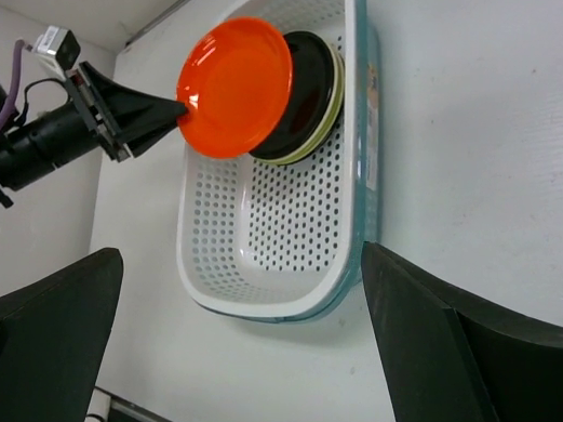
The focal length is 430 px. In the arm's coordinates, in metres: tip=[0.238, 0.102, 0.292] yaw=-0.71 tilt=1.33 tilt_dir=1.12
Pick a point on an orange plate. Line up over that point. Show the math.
Orange plate: pixel (236, 77)
Going straight down, the gripper lands at: (503, 305)
Offset right in the picture ≈ -0.182 m
Offset up in the picture ≈ 0.244 m
Picture right, in the arm's axes = (cos(yaw), sin(yaw)) = (cos(-0.71), sin(-0.71)) = (0.758, -0.652)
Picture up, in the arm's axes = (-sin(yaw), cos(yaw)) = (0.652, 0.758)
Move = offset right × picture right + offset up × picture up = -0.182 × (0.758, -0.652) + 0.244 × (0.652, 0.758) = (0.021, 0.304) m
Target = tip + move = (0.238, 0.102) + (0.021, 0.304) = (0.259, 0.406) m
Distance to move = √(0.021² + 0.304²) = 0.305 m
Lined up before the move (within 0.02 m)? 0.305 ≥ 0.02, so no
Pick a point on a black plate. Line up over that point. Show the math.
Black plate: pixel (312, 60)
Going straight down, the gripper lands at: (503, 305)
Offset right in the picture ≈ -0.117 m
Offset up in the picture ≈ 0.258 m
Picture right, in the arm's axes = (cos(yaw), sin(yaw)) = (cos(-0.71), sin(-0.71)) = (0.758, -0.652)
Picture up, in the arm's axes = (-sin(yaw), cos(yaw)) = (0.652, 0.758)
Move = offset right × picture right + offset up × picture up = -0.117 × (0.758, -0.652) + 0.258 × (0.652, 0.758) = (0.080, 0.272) m
Target = tip + move = (0.238, 0.102) + (0.080, 0.272) = (0.318, 0.374) m
Distance to move = √(0.080² + 0.272²) = 0.284 m
Lined up before the move (within 0.02 m)? 0.284 ≥ 0.02, so no
